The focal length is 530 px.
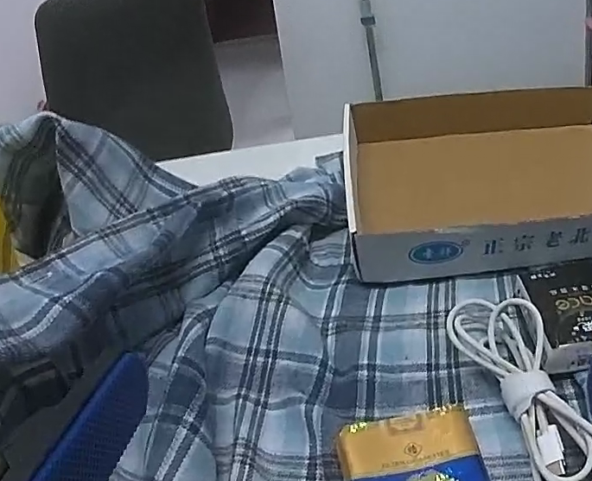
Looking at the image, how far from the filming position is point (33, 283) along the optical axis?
0.788ft

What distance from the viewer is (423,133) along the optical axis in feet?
1.48

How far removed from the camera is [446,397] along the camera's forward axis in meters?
0.25

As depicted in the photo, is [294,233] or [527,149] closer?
[294,233]

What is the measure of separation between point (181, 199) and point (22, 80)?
2.21m

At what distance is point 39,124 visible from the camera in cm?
28.1

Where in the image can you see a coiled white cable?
(530, 392)

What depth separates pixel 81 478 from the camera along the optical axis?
0.278 ft

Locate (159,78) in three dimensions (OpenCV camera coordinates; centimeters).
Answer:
(-28.6, -32.5, 103.0)

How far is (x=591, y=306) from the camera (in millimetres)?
241

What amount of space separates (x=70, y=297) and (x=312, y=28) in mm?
1304

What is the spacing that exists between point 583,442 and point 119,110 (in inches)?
40.40

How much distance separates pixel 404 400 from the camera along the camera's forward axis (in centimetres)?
25.1

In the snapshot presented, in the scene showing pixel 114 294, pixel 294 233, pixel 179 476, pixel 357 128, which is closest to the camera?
pixel 179 476

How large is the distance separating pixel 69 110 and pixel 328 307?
0.88 m

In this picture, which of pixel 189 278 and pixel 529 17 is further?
pixel 529 17

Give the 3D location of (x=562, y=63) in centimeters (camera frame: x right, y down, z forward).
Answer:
(77.0, -51.4, 134.9)

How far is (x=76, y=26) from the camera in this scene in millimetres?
887
